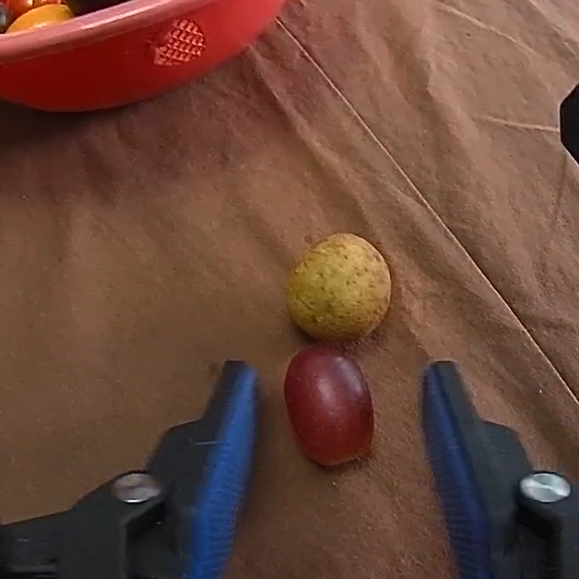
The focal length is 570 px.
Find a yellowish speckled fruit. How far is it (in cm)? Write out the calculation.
Pixel: (343, 278)
Edge pixels: (301, 330), (379, 251)
Size in pixels = sqrt((379 - 301)**2 + (330 - 251)**2) = 111 px
Actual size ~ 2.6 cm
Distance from the camera = focal length * actual size / size in pixels = 570 * 2.6 / 111 = 13.4 cm
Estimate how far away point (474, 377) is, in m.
0.138
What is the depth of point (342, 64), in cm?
21.0
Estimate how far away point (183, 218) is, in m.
0.166
